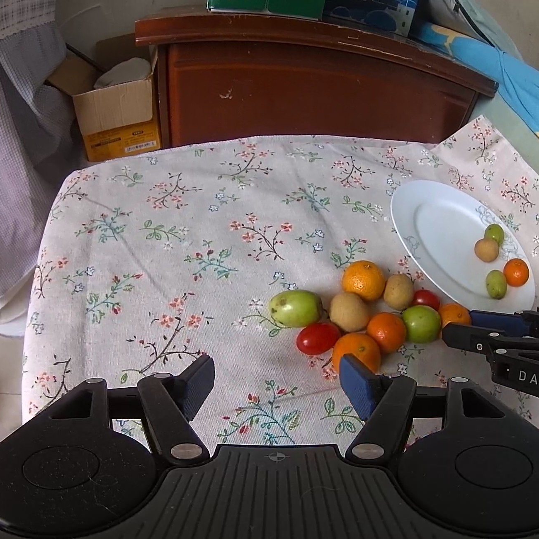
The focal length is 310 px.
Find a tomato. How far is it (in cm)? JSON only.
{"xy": [317, 337], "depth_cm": 20.3}
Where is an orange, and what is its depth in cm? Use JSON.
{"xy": [386, 328], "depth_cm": 20.6}
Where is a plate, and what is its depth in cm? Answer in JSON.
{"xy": [439, 223], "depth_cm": 31.7}
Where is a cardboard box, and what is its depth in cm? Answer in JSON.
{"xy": [119, 118], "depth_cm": 37.3}
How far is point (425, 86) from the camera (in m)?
0.324
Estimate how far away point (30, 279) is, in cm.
41.6
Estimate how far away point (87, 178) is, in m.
0.280
